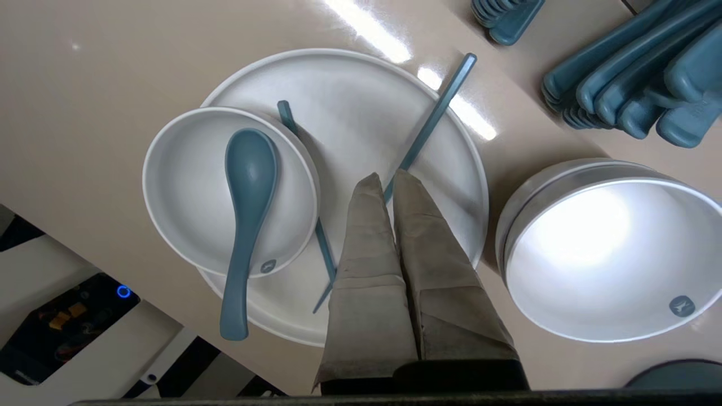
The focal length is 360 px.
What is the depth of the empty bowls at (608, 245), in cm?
22.7
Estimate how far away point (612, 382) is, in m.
0.324
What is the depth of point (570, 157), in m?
0.267
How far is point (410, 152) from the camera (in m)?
0.263
